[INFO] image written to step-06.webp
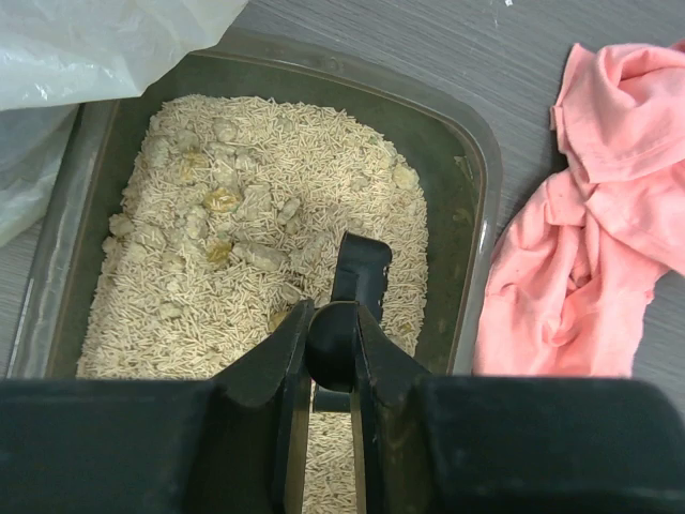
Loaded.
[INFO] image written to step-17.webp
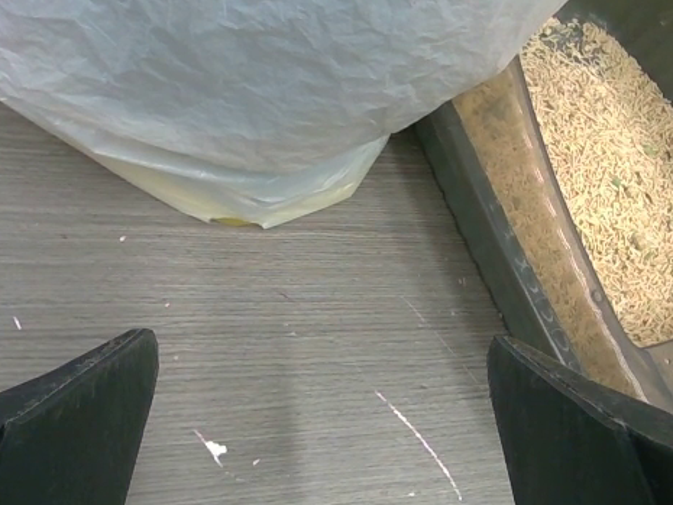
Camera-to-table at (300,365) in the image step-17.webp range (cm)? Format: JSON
{"value_cm": 31}

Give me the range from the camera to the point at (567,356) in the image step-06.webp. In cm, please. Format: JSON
{"value_cm": 34}

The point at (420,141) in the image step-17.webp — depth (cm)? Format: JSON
{"value_cm": 38}

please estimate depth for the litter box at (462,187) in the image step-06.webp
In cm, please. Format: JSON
{"value_cm": 29}

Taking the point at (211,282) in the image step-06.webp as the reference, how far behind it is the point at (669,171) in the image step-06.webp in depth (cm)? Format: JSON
{"value_cm": 5}

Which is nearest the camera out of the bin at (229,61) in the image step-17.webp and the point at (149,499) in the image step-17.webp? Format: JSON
{"value": "bin at (229,61) in the image step-17.webp"}

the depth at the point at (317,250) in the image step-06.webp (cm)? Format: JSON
{"value_cm": 30}

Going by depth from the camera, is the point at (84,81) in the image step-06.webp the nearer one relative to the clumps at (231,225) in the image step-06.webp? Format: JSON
{"value": true}

